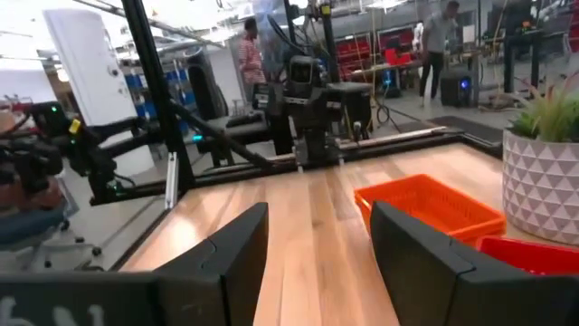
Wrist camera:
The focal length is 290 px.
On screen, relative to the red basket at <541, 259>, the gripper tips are higher.
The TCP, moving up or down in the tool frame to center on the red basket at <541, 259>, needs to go 12.1 centimetres down.
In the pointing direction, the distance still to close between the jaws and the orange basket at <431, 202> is 26.8 centimetres.
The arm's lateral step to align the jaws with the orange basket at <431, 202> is 18.7 centimetres to the right.
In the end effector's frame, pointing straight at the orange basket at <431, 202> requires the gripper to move down.
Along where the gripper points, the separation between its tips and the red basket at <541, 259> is 12.5 centimetres.
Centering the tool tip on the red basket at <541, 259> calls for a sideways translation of 22.2 centimetres to the right.
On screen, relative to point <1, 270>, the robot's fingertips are higher.
